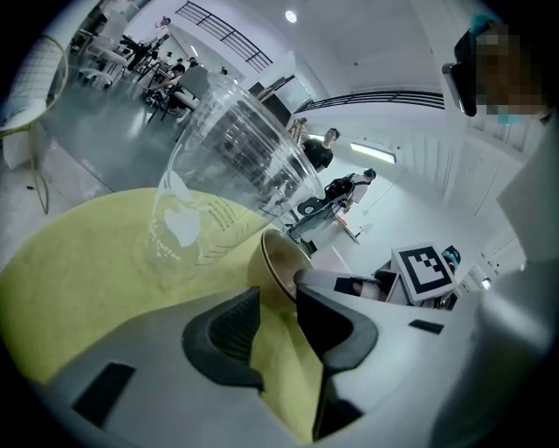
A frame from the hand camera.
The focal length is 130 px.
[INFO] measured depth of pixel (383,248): 1.698 m.
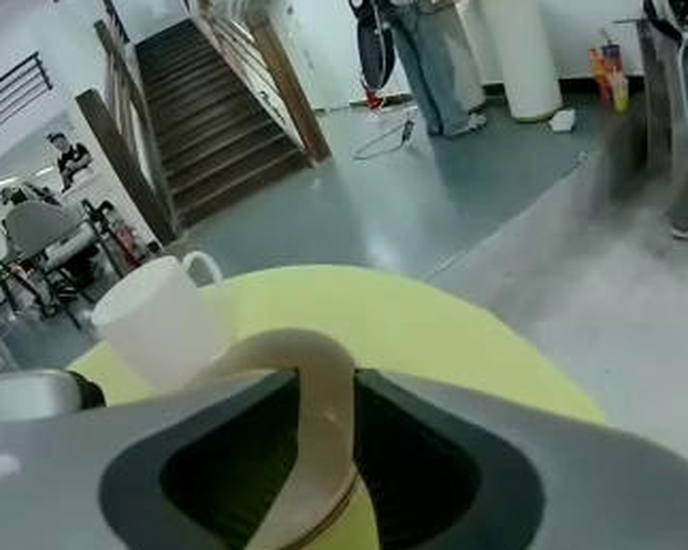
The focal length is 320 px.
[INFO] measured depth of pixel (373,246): 1.182 m.
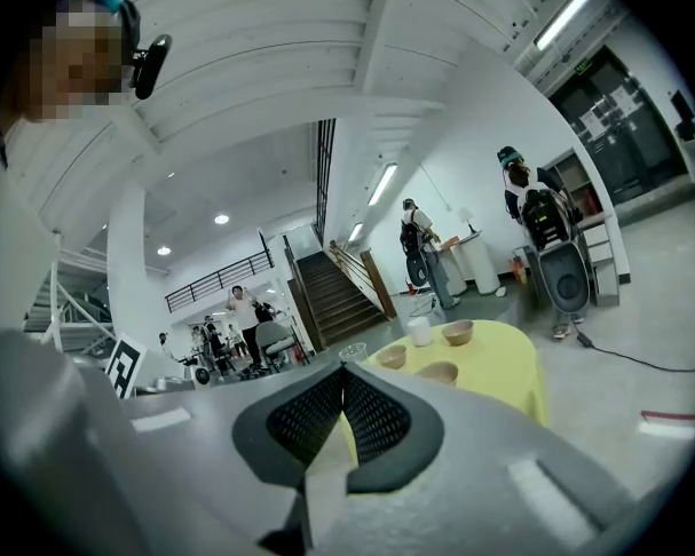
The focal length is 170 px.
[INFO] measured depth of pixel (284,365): 2.479 m.
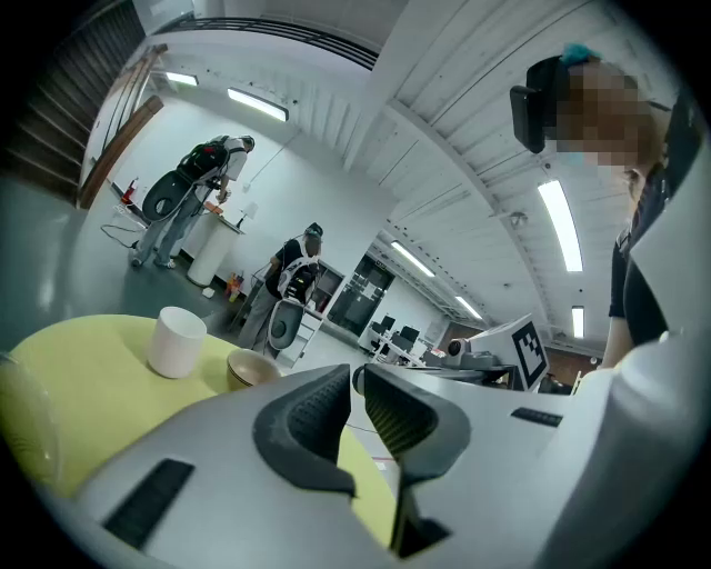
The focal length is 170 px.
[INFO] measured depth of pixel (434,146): 1.189 m.
